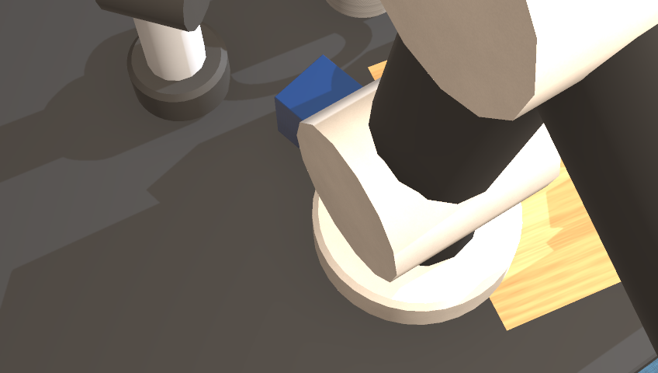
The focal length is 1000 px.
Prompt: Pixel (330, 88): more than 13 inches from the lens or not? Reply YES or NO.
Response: YES

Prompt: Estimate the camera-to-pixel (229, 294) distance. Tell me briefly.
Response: 26.4 inches or so.

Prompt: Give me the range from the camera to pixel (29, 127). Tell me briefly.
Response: I'd estimate 28.7 inches.

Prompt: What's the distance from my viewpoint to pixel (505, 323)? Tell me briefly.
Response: Depth: 26.0 inches.

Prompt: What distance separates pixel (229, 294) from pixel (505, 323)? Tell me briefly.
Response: approx 7.3 inches

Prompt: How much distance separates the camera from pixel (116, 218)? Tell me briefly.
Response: About 27.4 inches.

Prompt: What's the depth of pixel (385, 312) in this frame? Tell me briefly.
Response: Roughly 25.4 inches.

